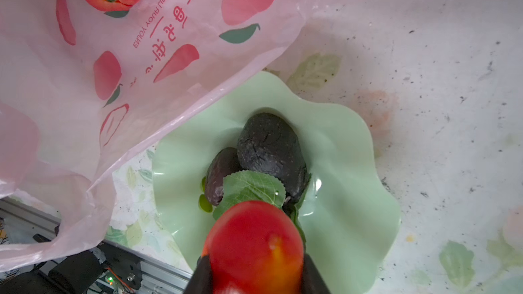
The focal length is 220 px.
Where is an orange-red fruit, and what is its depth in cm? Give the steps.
Position in the image: (254, 249)
Edge pixels: (210, 264), (302, 264)
Size in pixels = 302 - 210 = 92 px
Physical size ≈ 3.4 cm
Depth = focal length · physical size / size in pixels = 220 · 3.4 / 92 = 8.1 cm
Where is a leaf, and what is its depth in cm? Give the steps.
Position in the image: (456, 257)
Edge pixels: (447, 277), (468, 249)
Size in pixels = √((468 - 447)² + (277 - 249)²) = 35 px
Physical size ≈ 3.5 cm
Depth = focal length · physical size / size in pixels = 220 · 3.5 / 35 = 22.0 cm
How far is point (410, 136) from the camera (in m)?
0.201
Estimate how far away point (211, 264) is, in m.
0.086
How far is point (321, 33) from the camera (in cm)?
19.8
